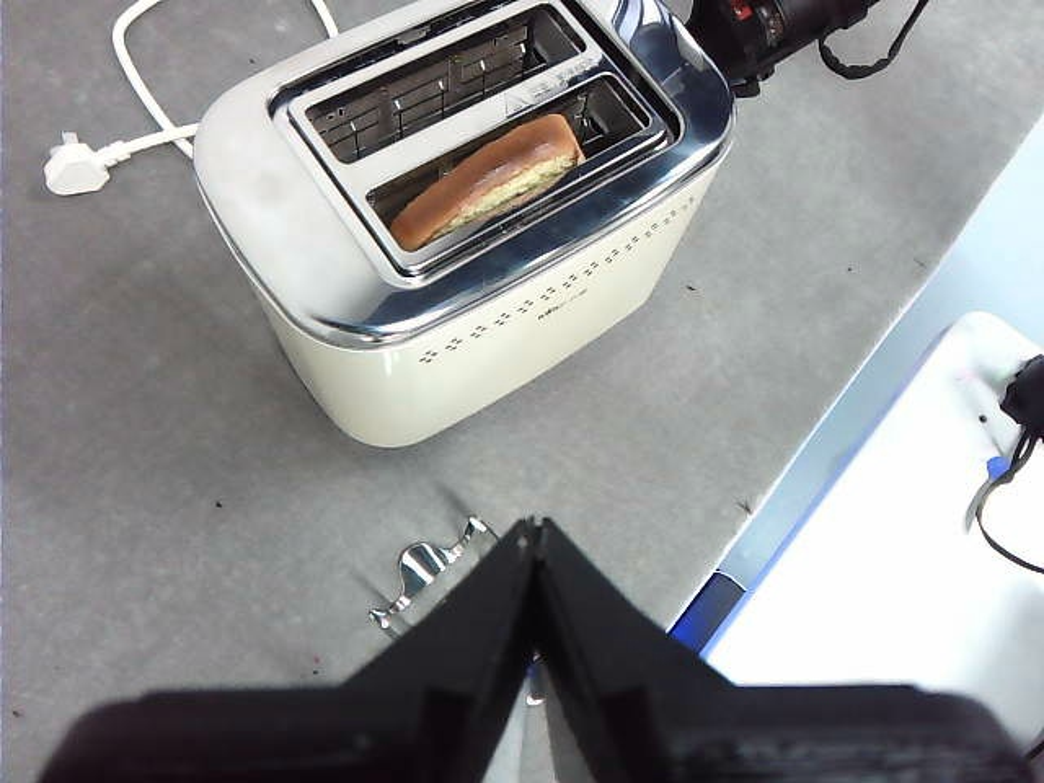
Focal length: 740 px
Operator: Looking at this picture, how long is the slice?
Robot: The actual length of the slice is close to 92 mm.
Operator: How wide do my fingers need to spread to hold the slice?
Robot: The real width of the slice is roughly 27 mm.
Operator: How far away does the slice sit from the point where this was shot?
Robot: Seen from the camera, the slice lies at a depth of 312 mm.
